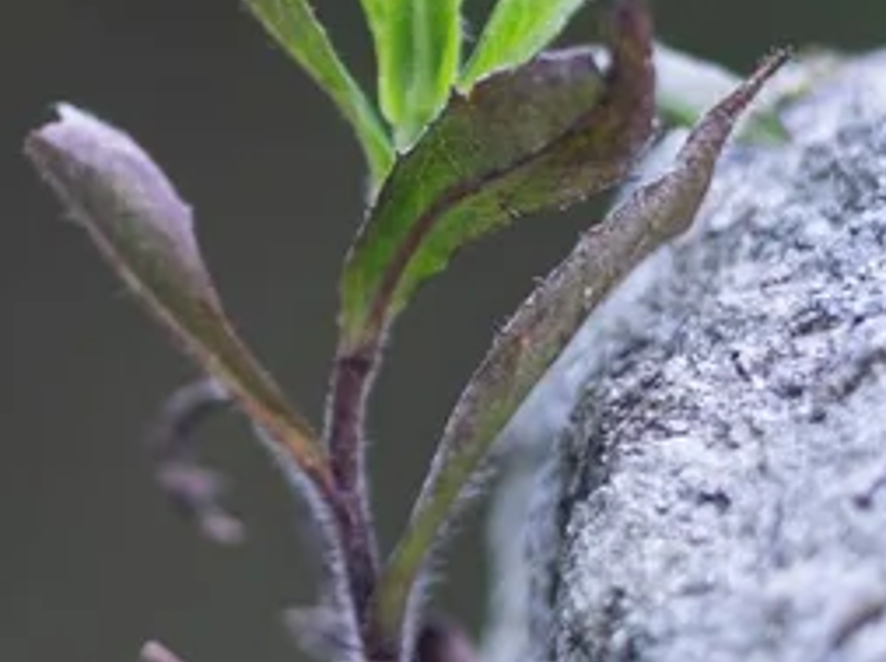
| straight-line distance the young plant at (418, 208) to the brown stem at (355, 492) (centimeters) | 2 |
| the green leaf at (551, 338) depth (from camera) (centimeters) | 21 |
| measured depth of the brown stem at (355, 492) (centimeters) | 22 |
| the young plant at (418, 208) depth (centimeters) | 21 |
